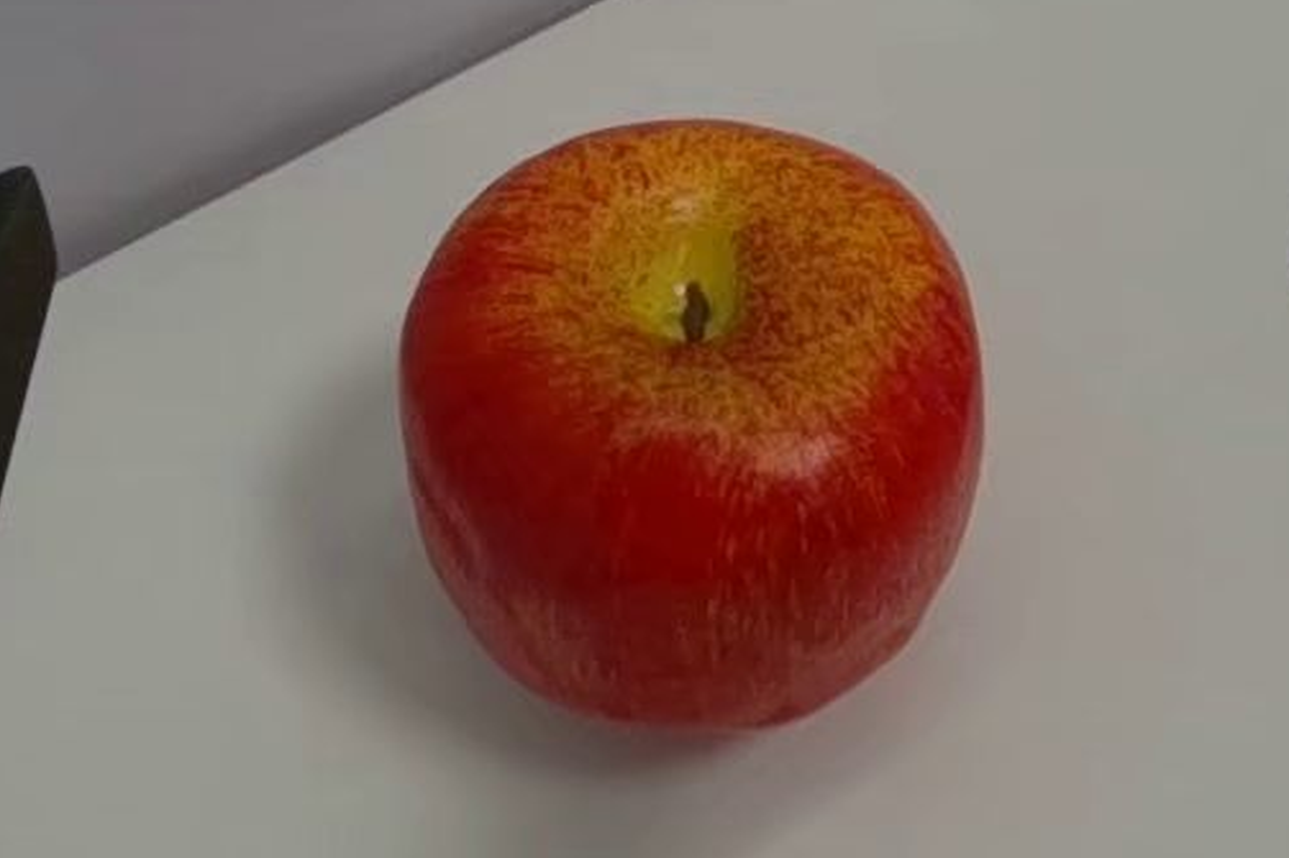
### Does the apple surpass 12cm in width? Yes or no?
no

